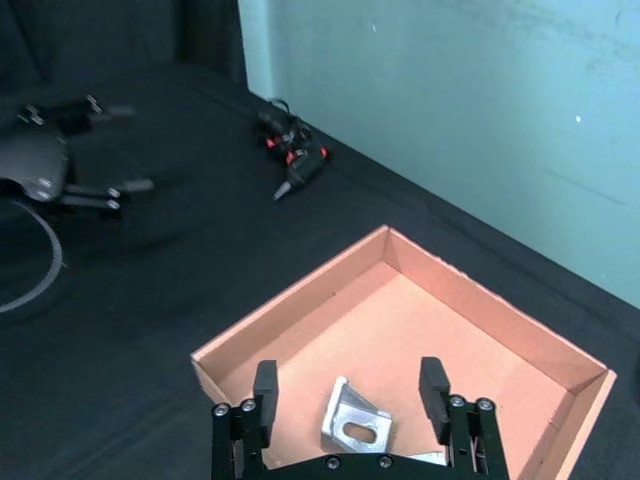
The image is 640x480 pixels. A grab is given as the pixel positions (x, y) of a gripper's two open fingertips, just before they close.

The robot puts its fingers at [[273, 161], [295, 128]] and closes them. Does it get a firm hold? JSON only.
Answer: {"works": true}

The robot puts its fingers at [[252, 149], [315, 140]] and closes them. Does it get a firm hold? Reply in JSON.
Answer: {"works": true}

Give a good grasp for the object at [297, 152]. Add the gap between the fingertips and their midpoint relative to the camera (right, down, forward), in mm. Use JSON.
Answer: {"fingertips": [[275, 160], [324, 140]], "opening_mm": 80, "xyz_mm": [-23, -113, 493]}

